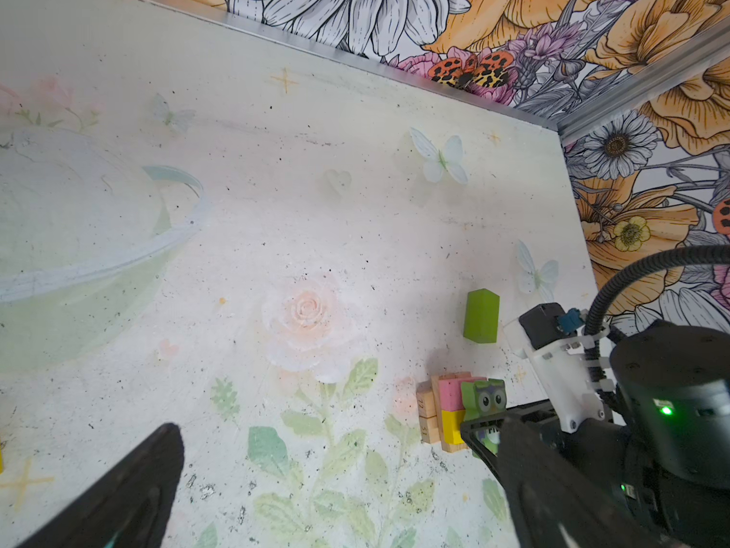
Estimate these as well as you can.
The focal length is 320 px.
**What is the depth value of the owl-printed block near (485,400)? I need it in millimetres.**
360 millimetres

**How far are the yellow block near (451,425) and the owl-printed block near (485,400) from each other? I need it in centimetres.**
4.4 centimetres

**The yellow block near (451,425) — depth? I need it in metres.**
0.361 metres

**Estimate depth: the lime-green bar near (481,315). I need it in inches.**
17.2 inches

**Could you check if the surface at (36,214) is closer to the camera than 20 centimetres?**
no

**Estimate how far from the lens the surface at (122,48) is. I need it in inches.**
12.1 inches

